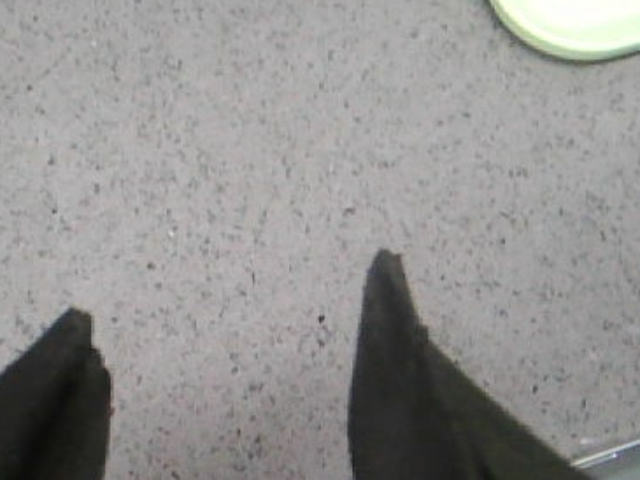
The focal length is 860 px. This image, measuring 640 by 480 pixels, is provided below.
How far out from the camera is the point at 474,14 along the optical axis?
1.145ft

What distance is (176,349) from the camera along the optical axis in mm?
282

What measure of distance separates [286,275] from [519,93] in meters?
0.12

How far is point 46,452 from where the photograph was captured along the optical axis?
9.1 centimetres

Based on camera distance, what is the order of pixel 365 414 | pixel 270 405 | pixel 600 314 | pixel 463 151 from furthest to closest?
pixel 463 151
pixel 600 314
pixel 270 405
pixel 365 414

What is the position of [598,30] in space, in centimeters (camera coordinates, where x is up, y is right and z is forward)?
(8.3, 10.9, 34.7)

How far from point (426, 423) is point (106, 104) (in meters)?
0.24

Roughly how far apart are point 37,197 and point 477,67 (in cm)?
17.5

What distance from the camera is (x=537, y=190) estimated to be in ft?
1.05

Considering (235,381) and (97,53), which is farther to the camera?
(97,53)

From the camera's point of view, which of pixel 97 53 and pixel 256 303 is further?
pixel 97 53

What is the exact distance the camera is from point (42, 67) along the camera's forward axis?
1.046 feet

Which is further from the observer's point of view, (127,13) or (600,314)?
(127,13)

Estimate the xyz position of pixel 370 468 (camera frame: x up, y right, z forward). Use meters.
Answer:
(-0.031, 0.007, 0.122)

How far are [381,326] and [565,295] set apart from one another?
0.626 ft

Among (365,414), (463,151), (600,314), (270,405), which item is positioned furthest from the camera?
(463,151)

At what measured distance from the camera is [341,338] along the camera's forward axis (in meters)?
0.29

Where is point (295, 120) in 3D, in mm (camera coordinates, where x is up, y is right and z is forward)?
(45, -9, 321)

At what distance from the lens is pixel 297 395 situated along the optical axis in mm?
281

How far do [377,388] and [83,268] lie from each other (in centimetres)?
18.7

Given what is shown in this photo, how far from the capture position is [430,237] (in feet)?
1.01

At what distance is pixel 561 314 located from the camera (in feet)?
0.99

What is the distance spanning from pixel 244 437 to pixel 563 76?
0.608 ft
